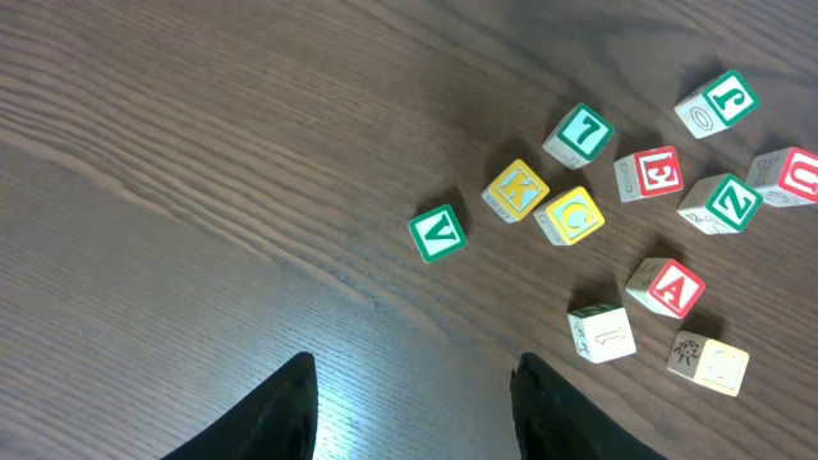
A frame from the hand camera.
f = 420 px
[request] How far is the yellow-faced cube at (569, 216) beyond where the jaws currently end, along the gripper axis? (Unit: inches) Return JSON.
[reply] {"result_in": 7.0}
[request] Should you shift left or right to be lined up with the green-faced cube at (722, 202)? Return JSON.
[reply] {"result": "right"}
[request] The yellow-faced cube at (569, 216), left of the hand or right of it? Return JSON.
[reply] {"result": "right"}
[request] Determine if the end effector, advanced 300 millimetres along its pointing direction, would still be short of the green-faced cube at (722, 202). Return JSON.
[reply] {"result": false}
